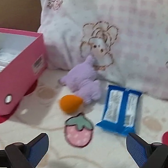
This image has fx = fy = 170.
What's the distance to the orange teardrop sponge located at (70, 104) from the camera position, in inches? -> 14.4 inches.
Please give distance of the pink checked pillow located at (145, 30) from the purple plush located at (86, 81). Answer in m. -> 0.191 metres.
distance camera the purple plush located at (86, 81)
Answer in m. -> 0.395 metres.
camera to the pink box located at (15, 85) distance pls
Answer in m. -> 0.366 metres.
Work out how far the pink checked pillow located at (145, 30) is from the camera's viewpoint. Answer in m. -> 0.370 metres.
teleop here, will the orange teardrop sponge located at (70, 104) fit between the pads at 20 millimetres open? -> Nope.
